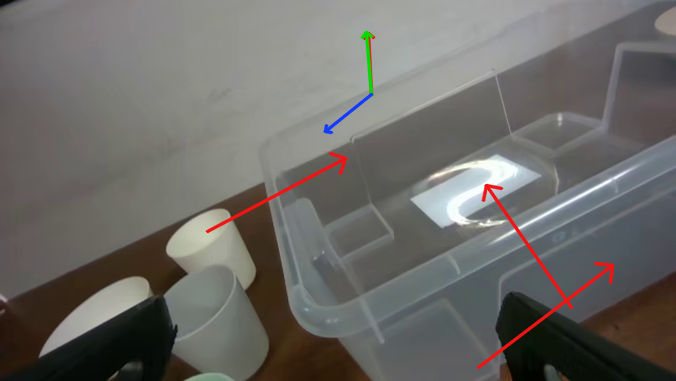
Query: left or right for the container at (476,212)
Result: Right
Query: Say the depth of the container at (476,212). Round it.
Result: 36 cm
